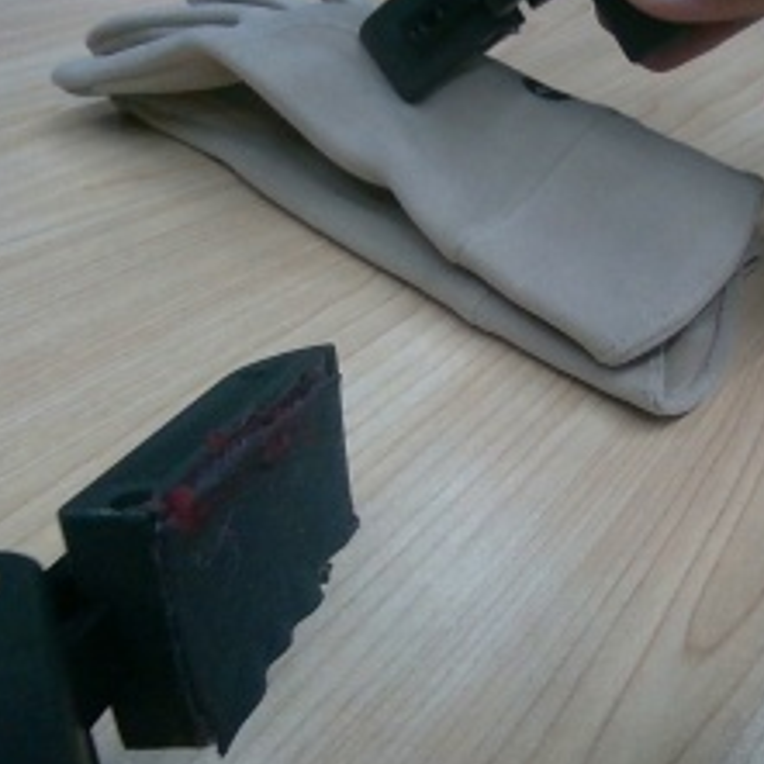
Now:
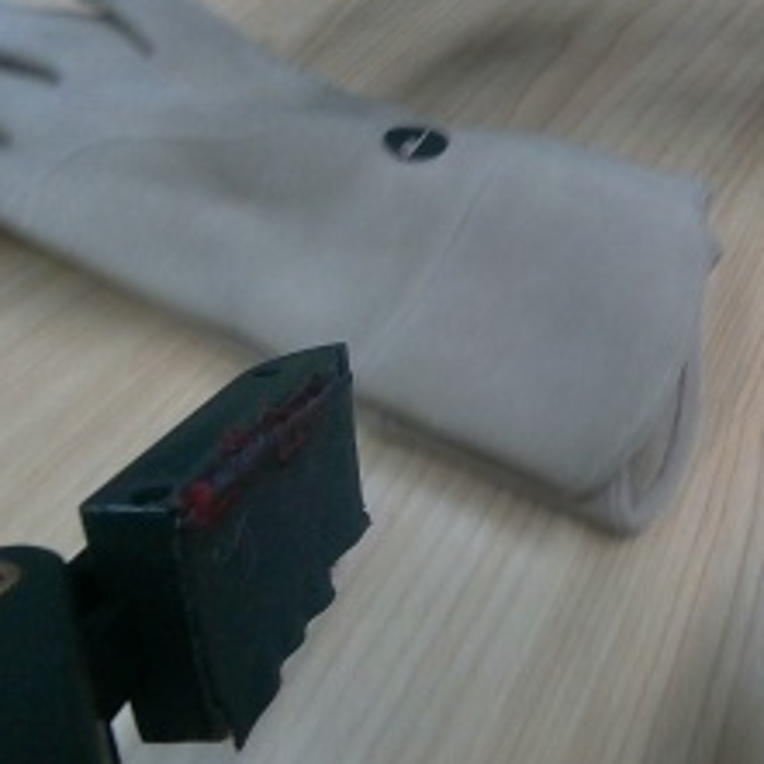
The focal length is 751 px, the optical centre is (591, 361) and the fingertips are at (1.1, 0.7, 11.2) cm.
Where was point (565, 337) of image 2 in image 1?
[630, 248]
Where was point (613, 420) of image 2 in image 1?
[653, 311]
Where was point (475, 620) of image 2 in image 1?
[524, 458]
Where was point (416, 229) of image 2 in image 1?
[530, 147]
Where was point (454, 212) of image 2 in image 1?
[562, 141]
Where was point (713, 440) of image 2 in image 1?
[735, 380]
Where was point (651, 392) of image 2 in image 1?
[687, 299]
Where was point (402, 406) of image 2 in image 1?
[495, 273]
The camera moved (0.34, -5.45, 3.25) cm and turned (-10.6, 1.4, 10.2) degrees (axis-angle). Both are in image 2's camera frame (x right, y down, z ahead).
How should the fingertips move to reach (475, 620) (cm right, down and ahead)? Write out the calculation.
Match in image 1: (524, 458)
Lens distortion: small
With the camera's turn undone = (524, 458) rotated by (10.6, -1.4, -10.2) degrees = (512, 331)
Disparity in y = 331 - 620 = -289 px
Pixels from centre = 331 - 361 = -30 px
Depth = (focal length * move down - pixels from centre * move ahead) / disparity = (751 * (-5.45) - (-30) * 3.25) / (-289) = (-4092.95 - (-97.5)) / (-289) = -3995.45 / (-289) = 13.8 cm
Right of the camera = (x - centre x) * depth / focal length = (475 - 591) * 13.8 / 751 = -2.1 cm
Down from the camera = (y - centre y) * depth / focal length = (620 - 361) * 13.8 / 751 = 4.8 cm
Offset = (right, down, depth) - fingertips = (-2.1, 4.8, 13.8) - (1.1, 0.7, 11.2) = (-3.2, 4.1, 2.6) cm
Between the fingers? no
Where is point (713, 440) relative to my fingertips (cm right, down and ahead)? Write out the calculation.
Match in image 1: (735, 380)
Lens distortion: small
With the camera's turn undone = (735, 380) rotated by (10.6, -1.4, -10.2) degrees = (707, 216)
Disparity in y = 216 - 440 = -224 px
Pixels from centre = 216 - 361 = -145 px
Depth = (focal length * move down - pixels from centre * move ahead) / disparity = (751 * (-5.45) - (-145) * 3.25) / (-224) = (-4092.95 - (-471.25)) / (-224) = -3621.7 / (-224) = 16.2 cm
Right of the camera = (x - centre x) * depth / focal length = (713 - 591) * 16.2 / 751 = 2.6 cm
Down from the camera = (y - centre y) * depth / focal length = (440 - 361) * 16.2 / 751 = 1.7 cm
Offset = (right, down, depth) - fingertips = (2.6, 1.7, 16.2) - (1.1, 0.7, 11.2) = (1.5, 1.0, 5.0) cm
Between the fingers? no
